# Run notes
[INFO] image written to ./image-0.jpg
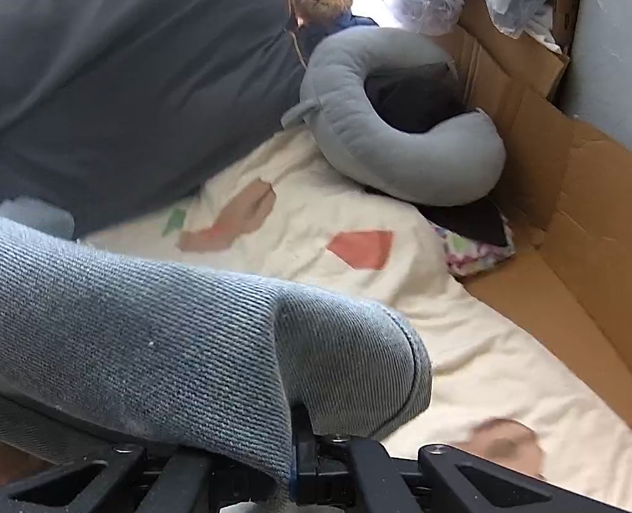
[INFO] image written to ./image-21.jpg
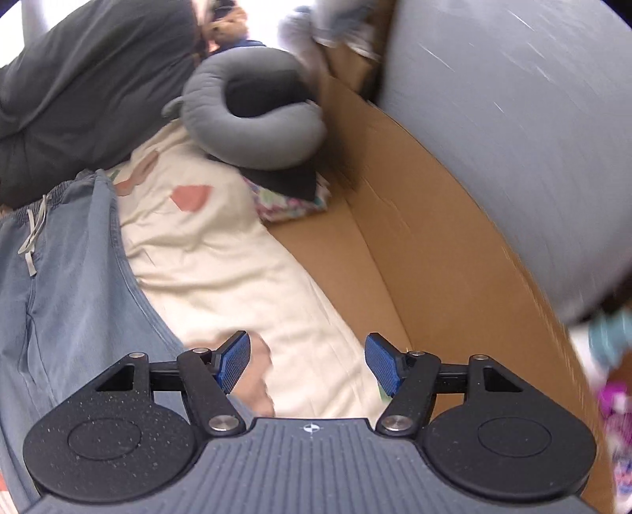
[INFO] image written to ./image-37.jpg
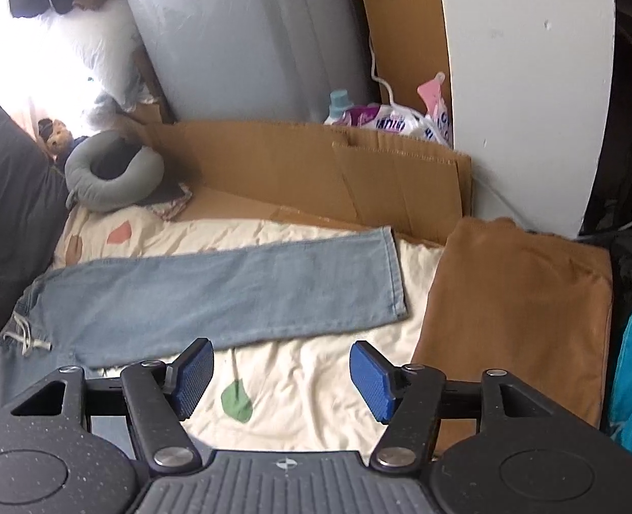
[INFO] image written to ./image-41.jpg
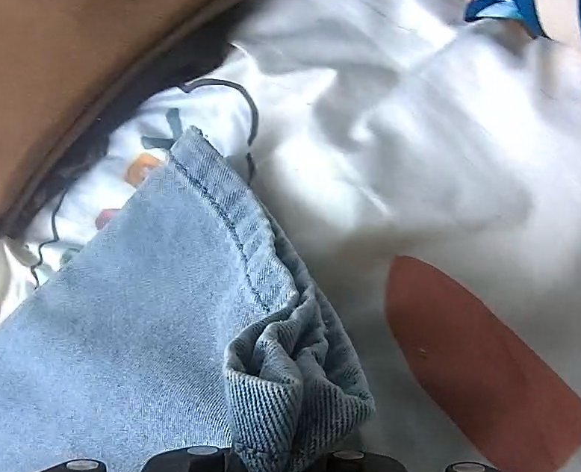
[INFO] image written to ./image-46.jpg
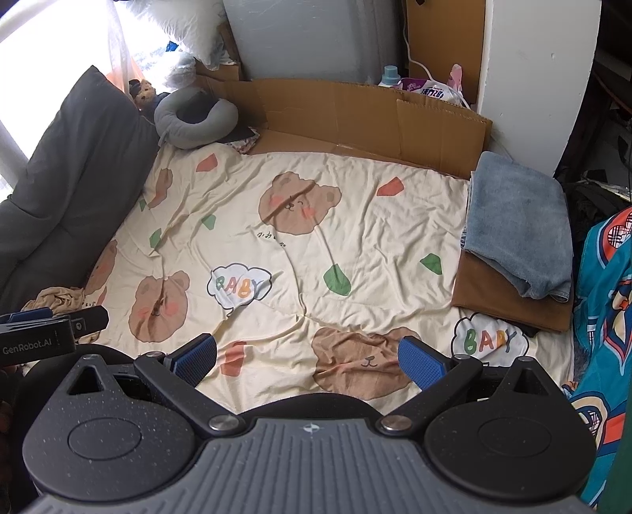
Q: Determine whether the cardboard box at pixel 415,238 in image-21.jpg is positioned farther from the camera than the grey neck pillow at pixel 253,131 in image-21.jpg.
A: No
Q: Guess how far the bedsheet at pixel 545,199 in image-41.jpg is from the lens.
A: About 19.8 cm
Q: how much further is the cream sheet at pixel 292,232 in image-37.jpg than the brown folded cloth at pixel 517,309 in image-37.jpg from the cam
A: About 38.3 cm
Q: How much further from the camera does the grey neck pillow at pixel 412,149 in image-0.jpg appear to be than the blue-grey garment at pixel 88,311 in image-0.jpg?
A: About 45.5 cm
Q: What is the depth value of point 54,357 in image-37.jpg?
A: About 67.9 cm
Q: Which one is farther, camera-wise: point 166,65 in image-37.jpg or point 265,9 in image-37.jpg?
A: Point 166,65 in image-37.jpg
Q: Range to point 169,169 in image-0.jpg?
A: About 62.6 cm
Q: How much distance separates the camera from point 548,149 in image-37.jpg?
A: About 48.2 cm
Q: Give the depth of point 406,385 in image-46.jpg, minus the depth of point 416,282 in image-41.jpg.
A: 25.5 cm
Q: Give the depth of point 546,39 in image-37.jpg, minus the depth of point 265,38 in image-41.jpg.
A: 7.5 cm
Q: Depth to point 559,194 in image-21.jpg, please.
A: About 19.3 cm
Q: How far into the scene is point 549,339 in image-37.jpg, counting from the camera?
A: About 42.1 cm
